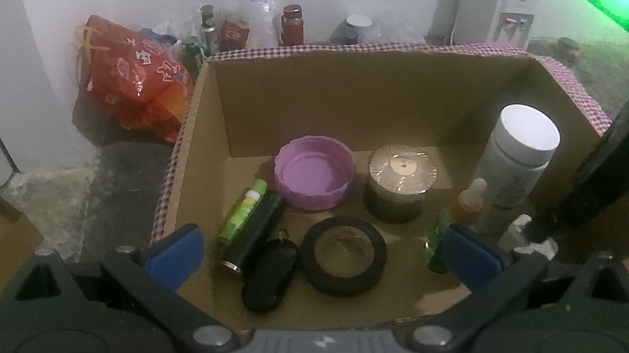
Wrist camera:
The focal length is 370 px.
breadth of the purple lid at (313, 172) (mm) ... 72
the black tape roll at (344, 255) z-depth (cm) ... 28
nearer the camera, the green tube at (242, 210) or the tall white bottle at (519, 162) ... tall white bottle
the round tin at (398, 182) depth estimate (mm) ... 290
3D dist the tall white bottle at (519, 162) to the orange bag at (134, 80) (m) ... 0.90
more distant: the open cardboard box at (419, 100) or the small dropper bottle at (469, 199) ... open cardboard box
